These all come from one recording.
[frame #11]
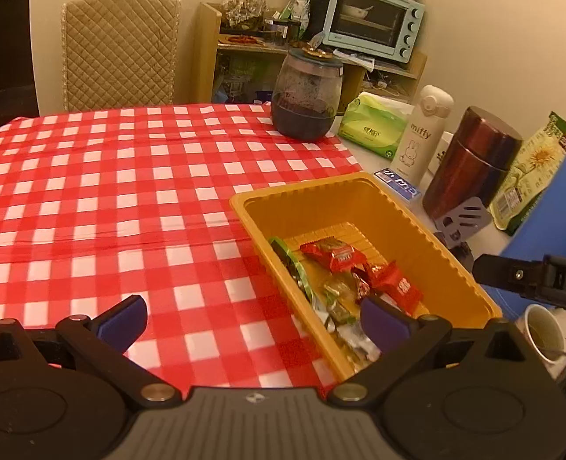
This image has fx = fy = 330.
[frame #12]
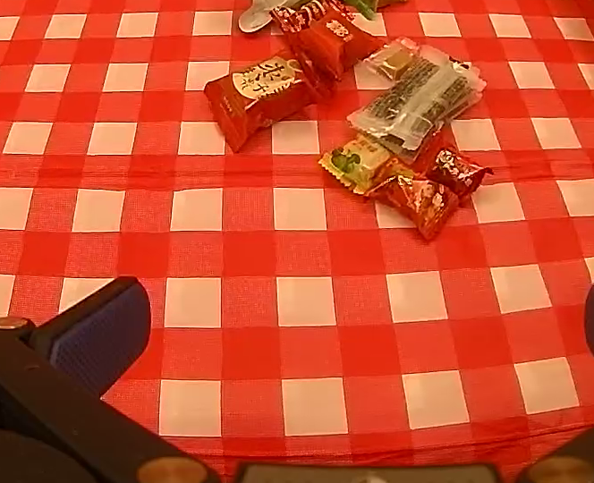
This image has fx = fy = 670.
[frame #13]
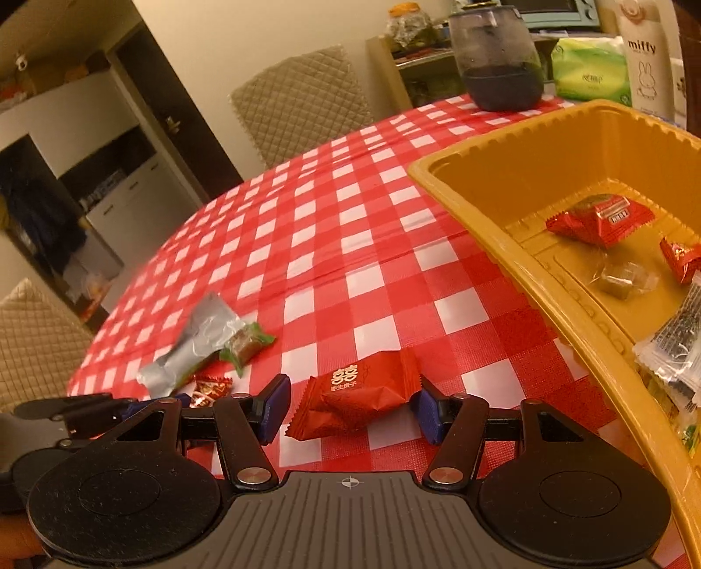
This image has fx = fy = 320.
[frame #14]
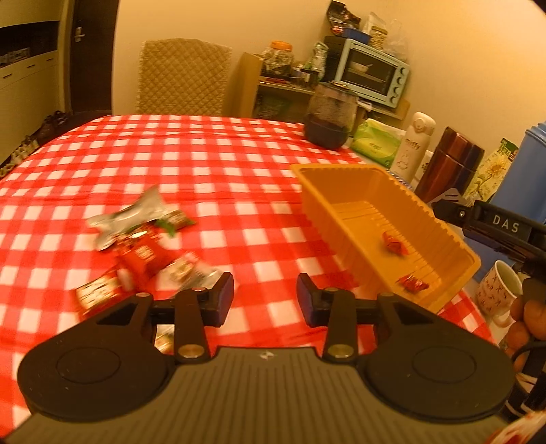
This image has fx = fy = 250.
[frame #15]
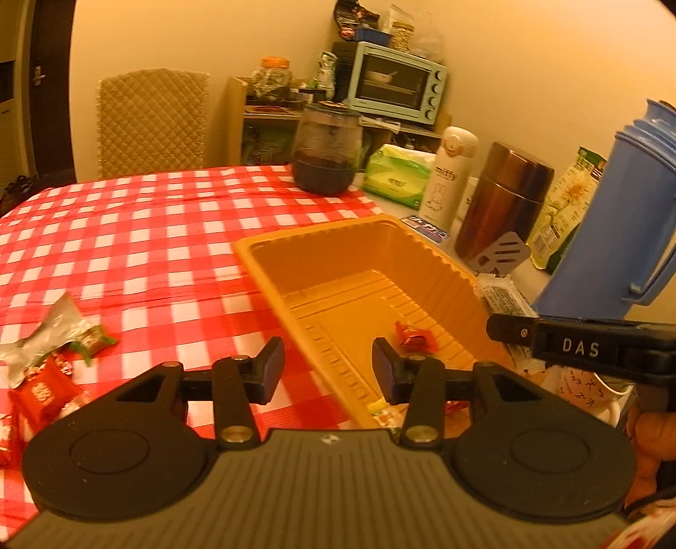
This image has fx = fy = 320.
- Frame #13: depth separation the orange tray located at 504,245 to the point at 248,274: 20.1 cm
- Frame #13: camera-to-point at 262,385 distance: 21.4 cm
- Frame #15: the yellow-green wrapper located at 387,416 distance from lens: 23.3 cm
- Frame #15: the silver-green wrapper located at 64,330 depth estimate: 21.6 cm
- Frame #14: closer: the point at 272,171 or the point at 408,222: the point at 408,222
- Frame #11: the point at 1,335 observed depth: 6.5 cm
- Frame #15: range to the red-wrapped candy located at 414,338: 29.4 cm
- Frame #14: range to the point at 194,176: 40.5 cm
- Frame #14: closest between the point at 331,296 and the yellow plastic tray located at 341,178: the point at 331,296
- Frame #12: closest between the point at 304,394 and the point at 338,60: the point at 304,394
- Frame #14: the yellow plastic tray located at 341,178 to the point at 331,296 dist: 33.9 cm
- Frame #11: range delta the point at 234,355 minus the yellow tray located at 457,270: -5.7 cm
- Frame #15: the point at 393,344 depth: 31.0 cm
